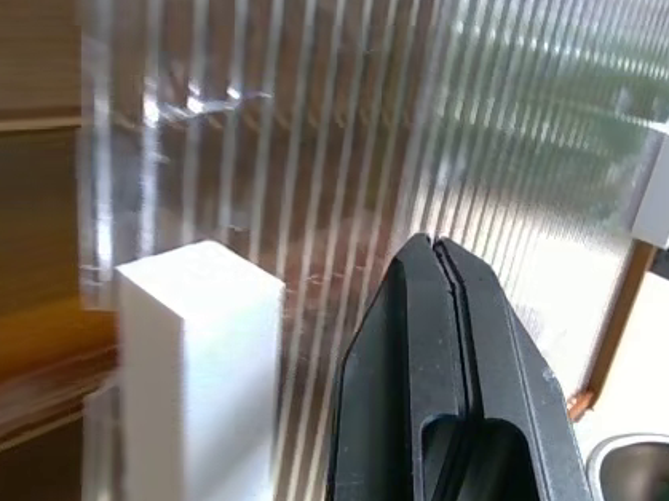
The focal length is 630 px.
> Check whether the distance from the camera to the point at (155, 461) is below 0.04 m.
No
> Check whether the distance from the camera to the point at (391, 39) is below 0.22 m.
Yes
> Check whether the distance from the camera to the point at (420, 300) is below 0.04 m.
No
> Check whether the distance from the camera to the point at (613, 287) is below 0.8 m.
Yes
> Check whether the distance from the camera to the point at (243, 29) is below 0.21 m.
Yes
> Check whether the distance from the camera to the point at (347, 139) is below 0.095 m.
No
